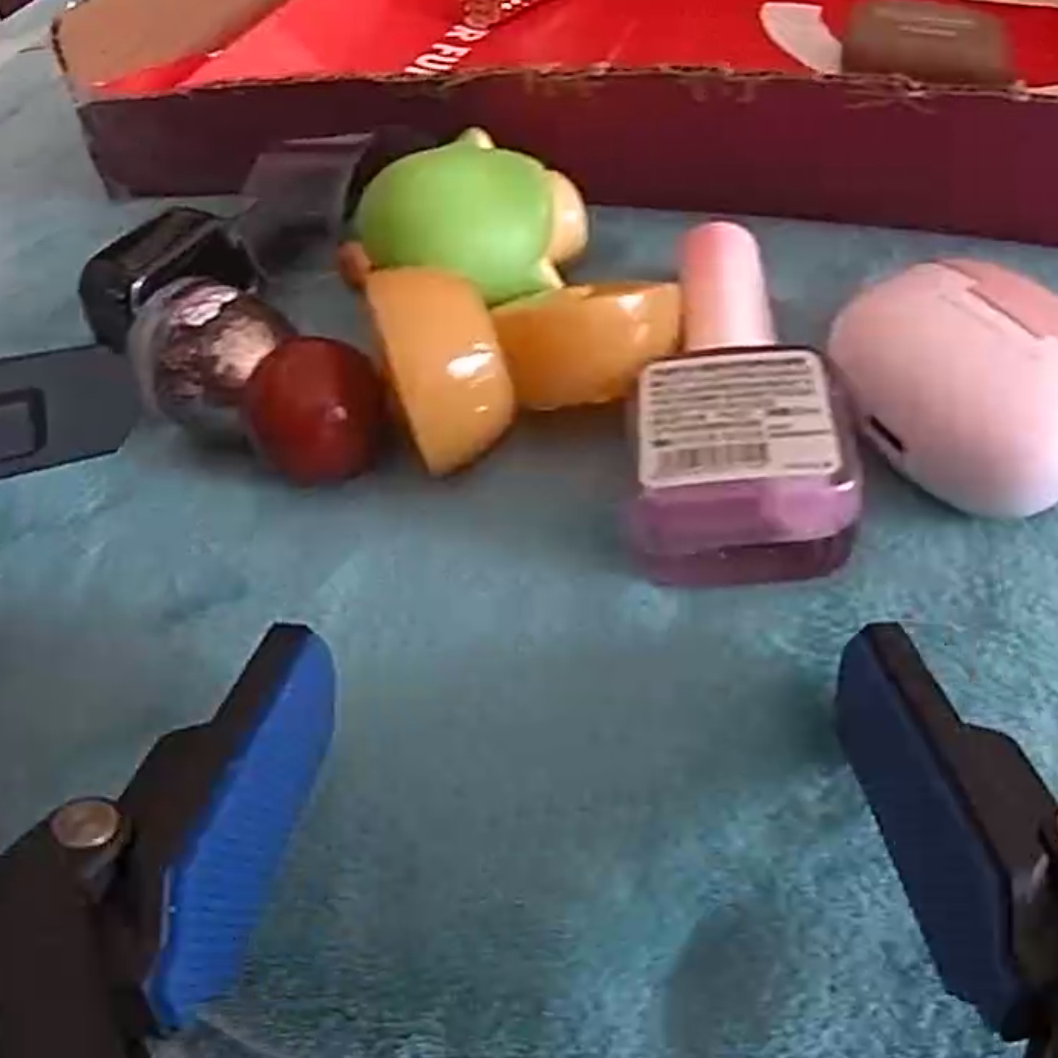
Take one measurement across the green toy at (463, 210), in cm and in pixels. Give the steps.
Physical size: about 4.6 cm
Endpoints: (373, 179), (583, 251)
Apparent size = sqrt((583 - 373)^2 + (251 - 179)^2) = 222 px
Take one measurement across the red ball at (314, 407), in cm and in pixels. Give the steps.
Physical size: about 2.7 cm
Endpoints: (299, 336), (332, 483)
Apparent size = sqrt((332 - 299)^2 + (483 - 336)^2) = 151 px
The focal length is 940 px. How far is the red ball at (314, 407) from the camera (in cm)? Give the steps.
Distance from the camera = focal length * physical size / apparent size = 940 * 2.7 / 151 = 16.8 cm
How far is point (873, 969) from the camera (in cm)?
9.2
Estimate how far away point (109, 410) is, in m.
0.15
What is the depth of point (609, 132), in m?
0.20
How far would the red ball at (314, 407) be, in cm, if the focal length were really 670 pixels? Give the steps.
Distance from the camera = focal length * physical size / apparent size = 670 * 2.7 / 151 = 12.0 cm
